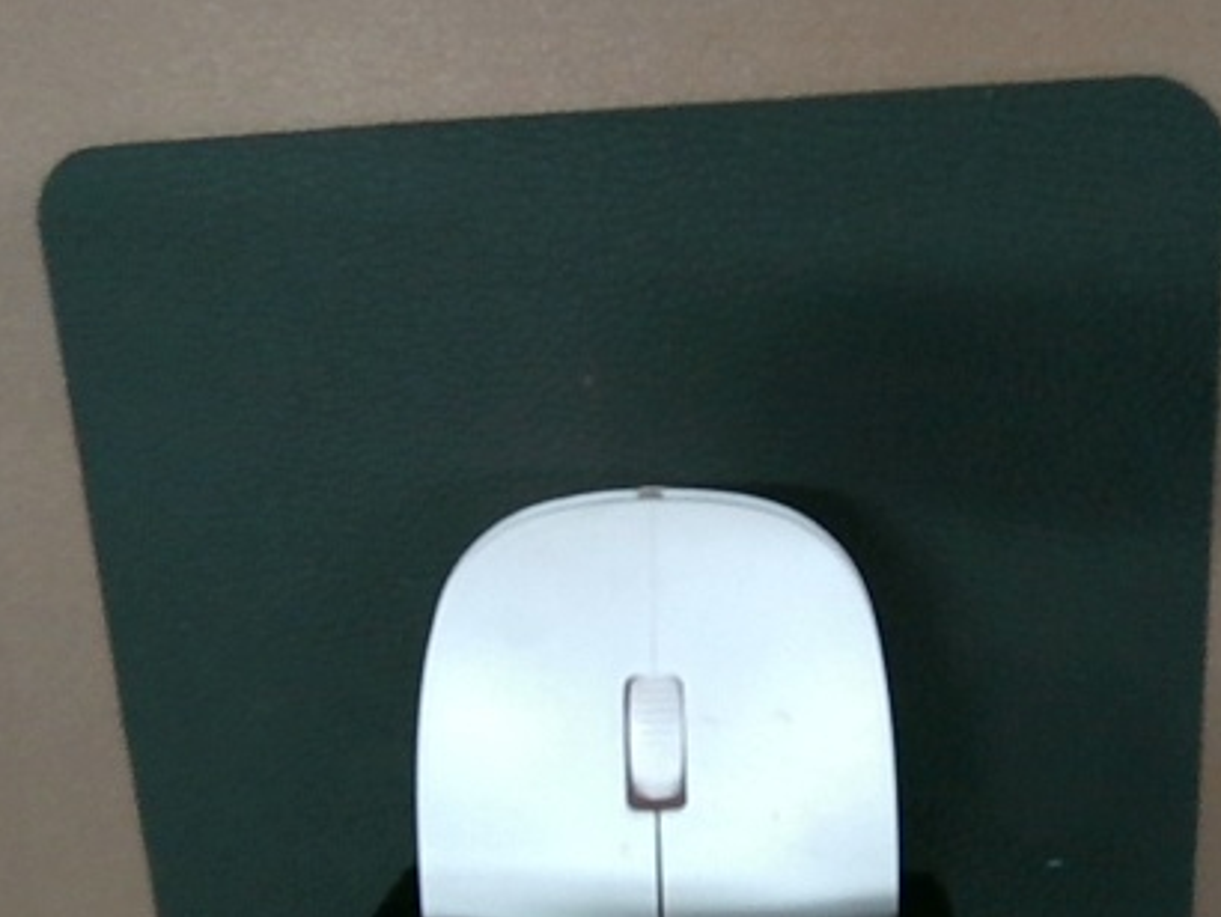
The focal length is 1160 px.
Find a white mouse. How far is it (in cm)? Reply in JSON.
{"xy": [656, 784], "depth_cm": 13.9}
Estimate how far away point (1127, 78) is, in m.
0.145
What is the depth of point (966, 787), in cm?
16.7
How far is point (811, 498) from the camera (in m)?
0.160
